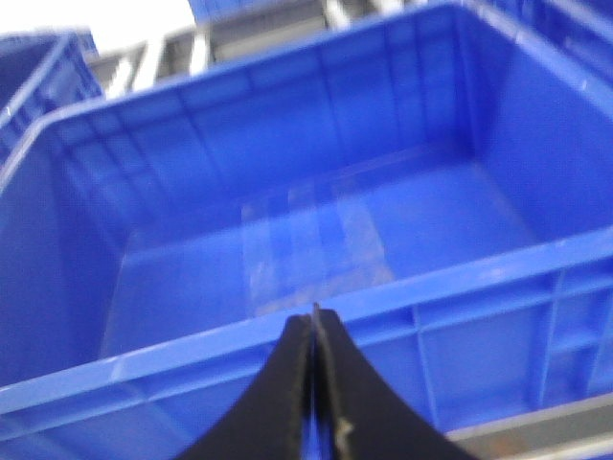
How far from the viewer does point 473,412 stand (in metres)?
0.271

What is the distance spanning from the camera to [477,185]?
44.7cm

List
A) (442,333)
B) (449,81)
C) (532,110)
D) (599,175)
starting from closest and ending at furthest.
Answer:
(442,333), (599,175), (532,110), (449,81)

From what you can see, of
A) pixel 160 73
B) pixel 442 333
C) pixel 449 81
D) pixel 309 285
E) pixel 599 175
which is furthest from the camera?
pixel 160 73

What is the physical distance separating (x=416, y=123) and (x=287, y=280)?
0.208 m

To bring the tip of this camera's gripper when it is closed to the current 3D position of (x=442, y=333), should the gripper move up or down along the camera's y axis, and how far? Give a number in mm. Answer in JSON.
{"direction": "down", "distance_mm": 20}

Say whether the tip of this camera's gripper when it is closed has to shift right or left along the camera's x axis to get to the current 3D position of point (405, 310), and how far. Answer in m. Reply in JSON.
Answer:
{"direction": "right", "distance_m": 0.040}

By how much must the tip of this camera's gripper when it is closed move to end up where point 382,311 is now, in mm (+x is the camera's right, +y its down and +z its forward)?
(29, 5, 74)

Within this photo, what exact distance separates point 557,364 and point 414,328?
0.098 m

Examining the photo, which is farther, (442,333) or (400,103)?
(400,103)

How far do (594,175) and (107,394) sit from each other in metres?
0.284

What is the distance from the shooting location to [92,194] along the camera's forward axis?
476 millimetres

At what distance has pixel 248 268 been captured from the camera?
444 mm

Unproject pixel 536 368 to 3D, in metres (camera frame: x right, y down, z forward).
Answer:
(0.117, 0.077, 0.246)

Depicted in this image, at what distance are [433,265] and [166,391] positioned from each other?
24.6cm

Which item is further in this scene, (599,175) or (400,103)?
(400,103)

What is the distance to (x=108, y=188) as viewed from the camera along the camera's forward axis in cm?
48.8

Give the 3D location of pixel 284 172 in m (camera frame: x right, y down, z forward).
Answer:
(-0.027, -0.051, 0.499)

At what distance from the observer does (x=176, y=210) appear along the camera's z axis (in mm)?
517

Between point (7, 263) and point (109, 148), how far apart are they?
0.154m

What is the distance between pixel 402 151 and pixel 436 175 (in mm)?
50

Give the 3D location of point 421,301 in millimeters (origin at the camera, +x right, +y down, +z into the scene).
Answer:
(45, 33, 189)

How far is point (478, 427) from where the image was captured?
27.7cm

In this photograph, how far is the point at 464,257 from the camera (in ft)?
1.290

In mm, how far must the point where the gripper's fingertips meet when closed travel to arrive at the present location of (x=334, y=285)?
287

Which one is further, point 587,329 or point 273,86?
point 273,86

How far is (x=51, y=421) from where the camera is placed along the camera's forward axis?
8.96 inches
